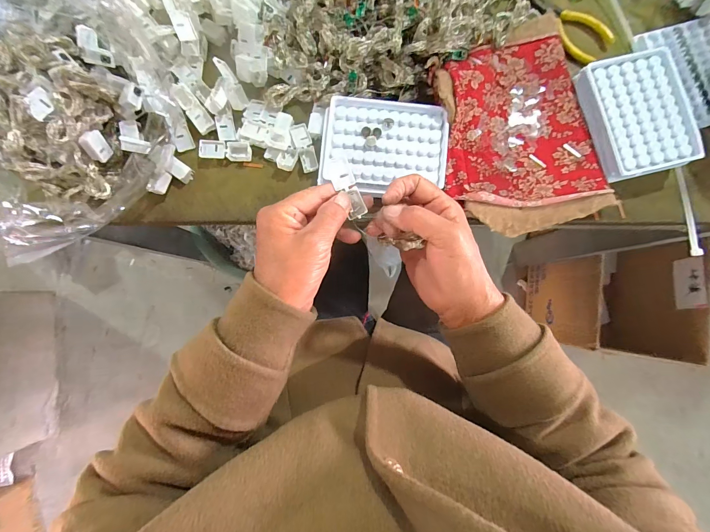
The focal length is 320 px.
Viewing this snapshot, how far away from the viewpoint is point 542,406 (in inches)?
10.05

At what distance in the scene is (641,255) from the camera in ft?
2.918

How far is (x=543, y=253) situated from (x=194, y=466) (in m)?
0.982

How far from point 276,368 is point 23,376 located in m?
1.089

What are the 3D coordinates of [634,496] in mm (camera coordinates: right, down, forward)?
(194, 161, 220)

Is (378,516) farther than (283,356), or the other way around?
(283,356)

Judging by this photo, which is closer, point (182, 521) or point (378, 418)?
point (182, 521)

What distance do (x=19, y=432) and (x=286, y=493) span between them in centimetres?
114.8

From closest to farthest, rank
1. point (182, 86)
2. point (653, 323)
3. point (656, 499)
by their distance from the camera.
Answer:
point (656, 499) → point (182, 86) → point (653, 323)

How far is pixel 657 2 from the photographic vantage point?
38.4 centimetres

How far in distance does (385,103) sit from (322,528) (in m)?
0.368

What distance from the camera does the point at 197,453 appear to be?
0.239 metres

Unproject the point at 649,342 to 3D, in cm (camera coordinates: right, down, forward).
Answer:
(82.3, 21.3, 88.4)

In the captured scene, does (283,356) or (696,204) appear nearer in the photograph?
(283,356)

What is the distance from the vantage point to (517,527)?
17.3cm

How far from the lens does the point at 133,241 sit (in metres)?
0.653

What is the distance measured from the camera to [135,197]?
350 mm

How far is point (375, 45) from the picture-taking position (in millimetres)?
321

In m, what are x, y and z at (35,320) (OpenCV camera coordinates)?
(-0.931, 0.158, 0.922)

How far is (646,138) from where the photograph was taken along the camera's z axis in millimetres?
336

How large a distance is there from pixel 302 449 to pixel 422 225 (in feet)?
0.598

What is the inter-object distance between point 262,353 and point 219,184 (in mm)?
215

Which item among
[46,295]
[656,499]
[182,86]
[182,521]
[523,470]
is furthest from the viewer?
[46,295]
